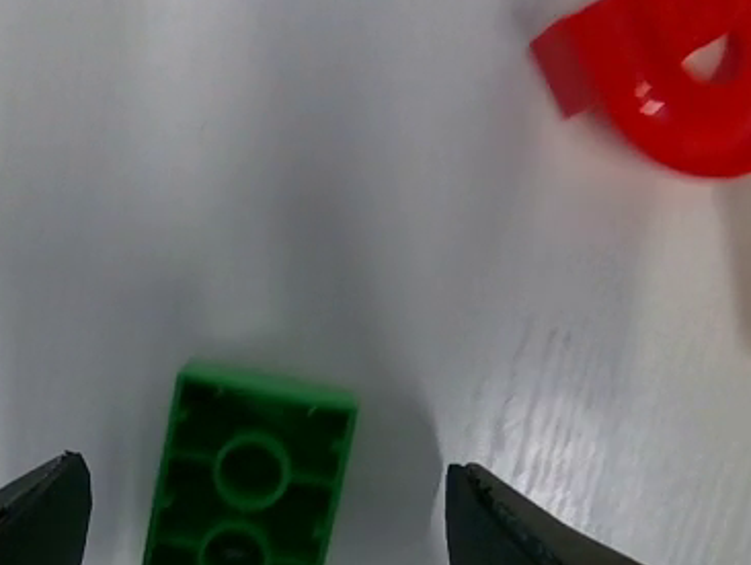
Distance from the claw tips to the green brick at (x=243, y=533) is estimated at 1 cm.
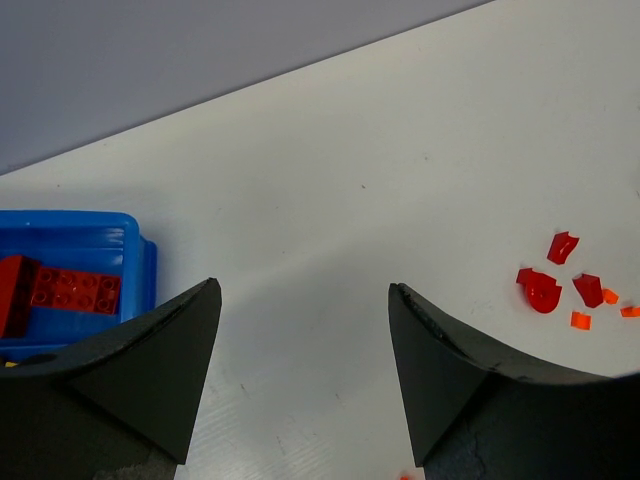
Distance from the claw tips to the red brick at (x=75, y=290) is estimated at 25 cm.
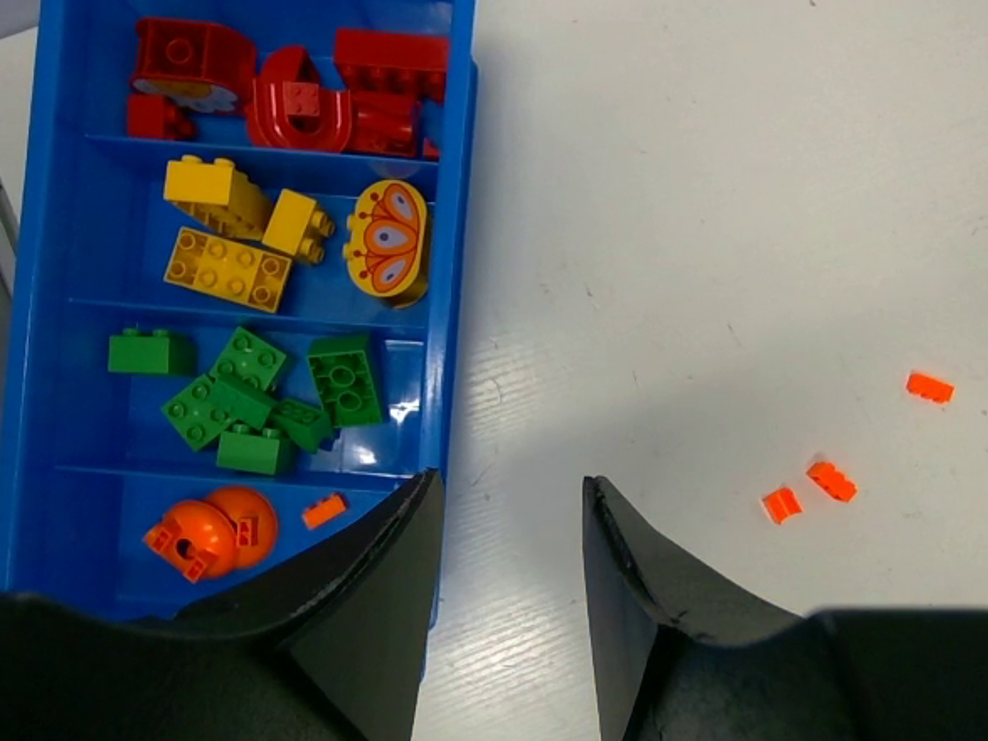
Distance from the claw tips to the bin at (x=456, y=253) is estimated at 21 cm.
